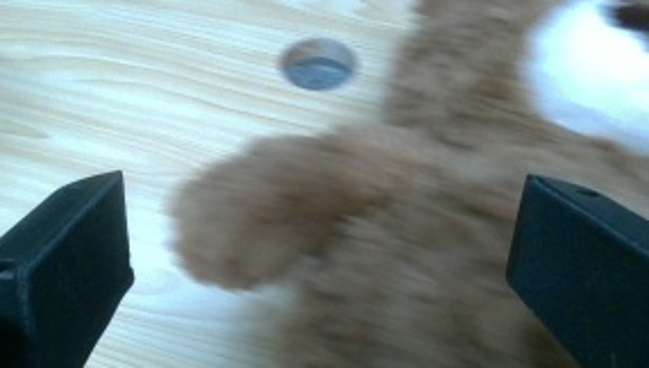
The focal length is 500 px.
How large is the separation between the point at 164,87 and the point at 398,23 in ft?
0.542

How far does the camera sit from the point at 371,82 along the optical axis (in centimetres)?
31.4

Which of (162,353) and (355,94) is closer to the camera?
(162,353)

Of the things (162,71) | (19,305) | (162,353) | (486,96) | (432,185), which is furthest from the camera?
(162,71)

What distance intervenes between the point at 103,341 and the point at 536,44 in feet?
0.713

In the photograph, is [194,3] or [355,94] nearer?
[355,94]

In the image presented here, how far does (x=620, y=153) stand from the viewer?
0.584 ft

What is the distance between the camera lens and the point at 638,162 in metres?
0.178

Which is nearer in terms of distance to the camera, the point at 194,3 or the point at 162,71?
the point at 162,71

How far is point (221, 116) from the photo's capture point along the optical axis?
0.292 meters

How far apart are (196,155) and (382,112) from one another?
0.111 metres

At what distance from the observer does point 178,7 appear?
352 mm

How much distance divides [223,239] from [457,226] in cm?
7.0

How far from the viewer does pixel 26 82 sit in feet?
0.995

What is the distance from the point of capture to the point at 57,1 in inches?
13.92

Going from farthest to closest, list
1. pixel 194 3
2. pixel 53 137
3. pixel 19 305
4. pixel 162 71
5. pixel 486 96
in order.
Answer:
pixel 194 3 > pixel 162 71 > pixel 53 137 > pixel 486 96 > pixel 19 305

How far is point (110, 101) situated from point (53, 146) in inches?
1.77

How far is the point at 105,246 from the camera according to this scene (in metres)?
0.079

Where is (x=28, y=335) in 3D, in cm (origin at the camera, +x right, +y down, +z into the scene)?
(-3.7, 1.9, 5.9)

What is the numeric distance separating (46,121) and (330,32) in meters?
0.194

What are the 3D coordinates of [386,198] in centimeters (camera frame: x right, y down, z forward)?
(2.0, 0.5, 16.4)

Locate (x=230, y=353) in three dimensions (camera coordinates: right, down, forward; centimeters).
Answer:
(-4.2, 7.4, 21.4)

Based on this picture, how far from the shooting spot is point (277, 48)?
329 mm
